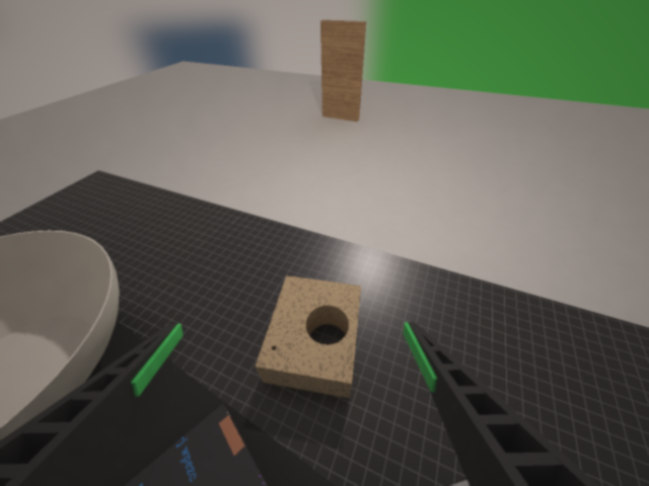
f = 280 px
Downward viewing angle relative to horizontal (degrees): 45
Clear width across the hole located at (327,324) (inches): 1.6
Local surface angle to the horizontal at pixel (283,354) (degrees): 0
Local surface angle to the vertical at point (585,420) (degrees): 90
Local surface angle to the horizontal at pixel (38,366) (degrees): 0
